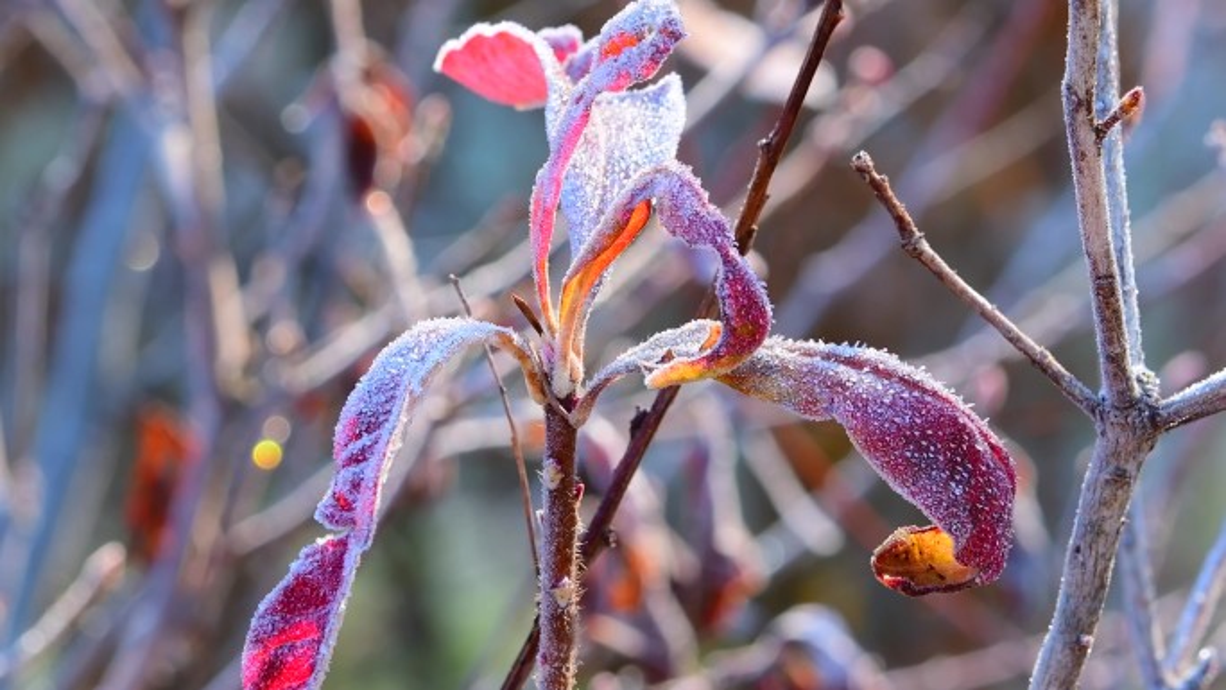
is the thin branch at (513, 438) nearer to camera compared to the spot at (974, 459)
no
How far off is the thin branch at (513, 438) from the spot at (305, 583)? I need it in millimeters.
Just about 54 millimeters.
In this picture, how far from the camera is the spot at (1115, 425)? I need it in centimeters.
Somewhere near 21.6 centimeters.
